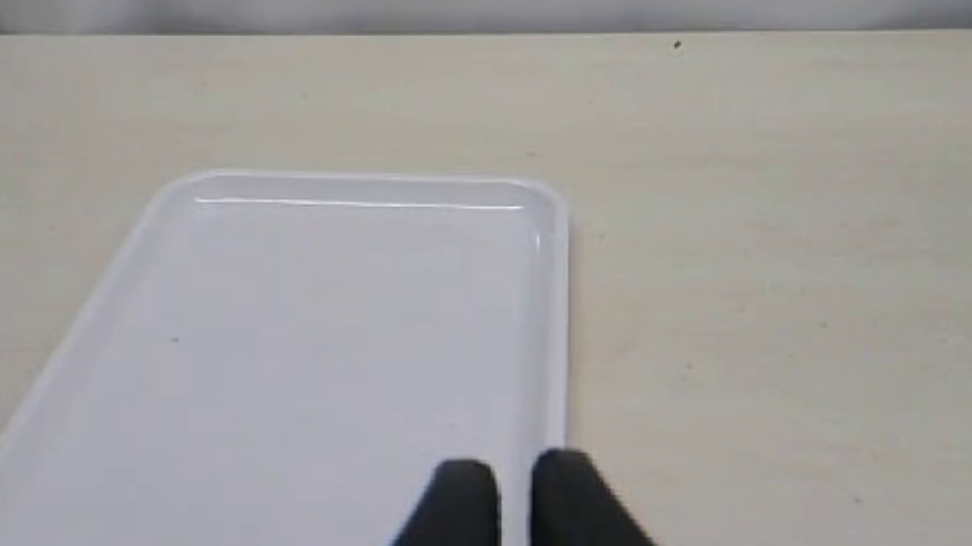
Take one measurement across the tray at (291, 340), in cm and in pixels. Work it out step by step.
True span ~ 20.7 cm
Opposite edges: (31, 392), (565, 411)
Span in the image = sqrt((565 - 31)**2 + (411 - 392)**2) = 534 px
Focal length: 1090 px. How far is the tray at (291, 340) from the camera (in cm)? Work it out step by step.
Distance from the camera = focal length * true span / span in the image = 1090 * 20.7 / 534 = 42.3 cm
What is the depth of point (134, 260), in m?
0.505
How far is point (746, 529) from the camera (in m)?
0.377
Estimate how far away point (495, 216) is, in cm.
55.1
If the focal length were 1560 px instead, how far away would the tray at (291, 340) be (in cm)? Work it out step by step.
Distance from the camera = focal length * true span / span in the image = 1560 * 20.7 / 534 = 60.5 cm
